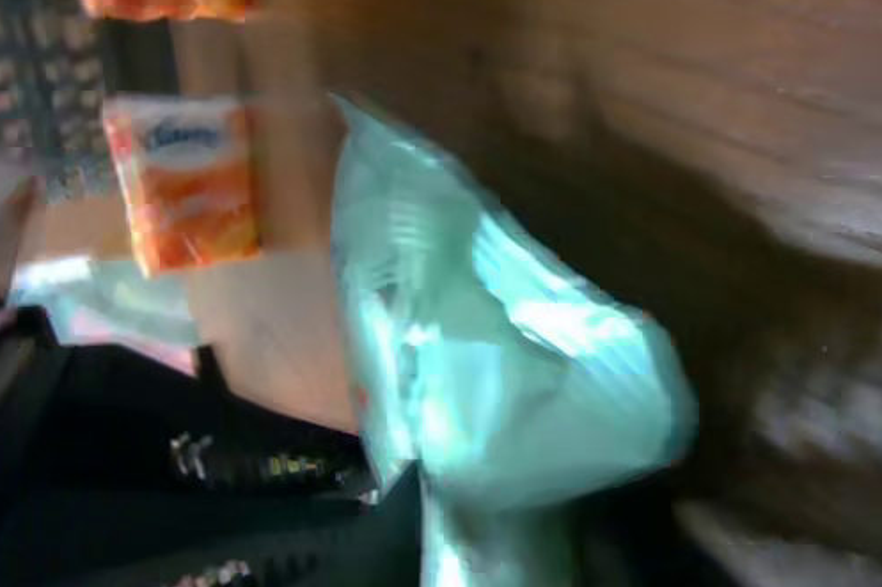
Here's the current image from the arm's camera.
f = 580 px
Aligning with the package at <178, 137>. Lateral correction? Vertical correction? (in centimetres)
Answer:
left by 13.0cm, then up by 3.2cm
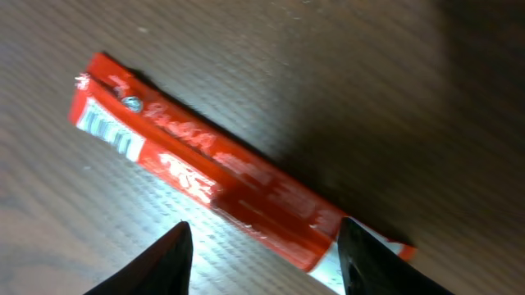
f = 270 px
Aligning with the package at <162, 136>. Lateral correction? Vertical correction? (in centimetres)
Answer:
left by 3.9cm, then up by 3.0cm
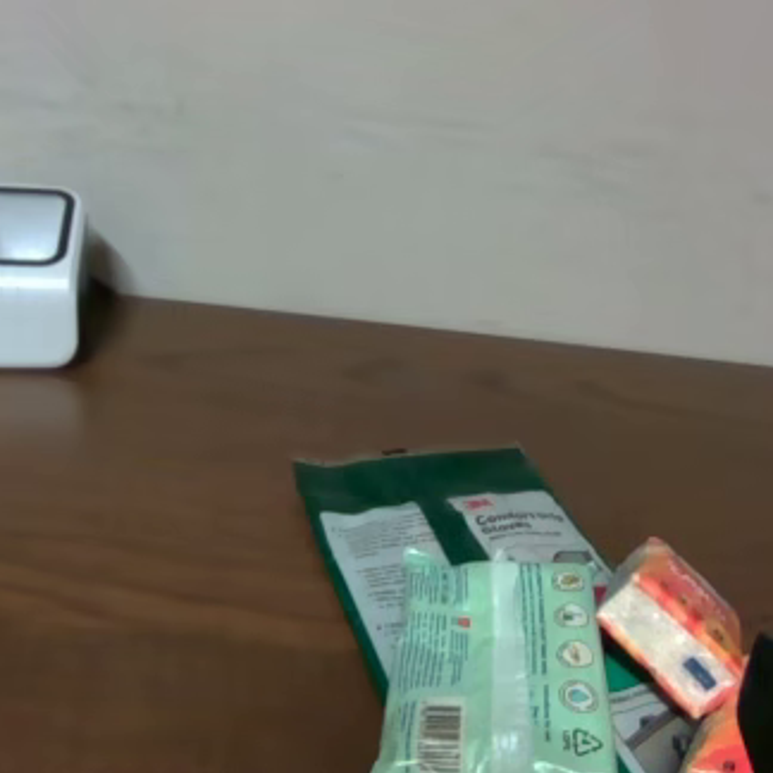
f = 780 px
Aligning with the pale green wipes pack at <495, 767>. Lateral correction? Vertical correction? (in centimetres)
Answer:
right by 4.9cm, then down by 12.5cm
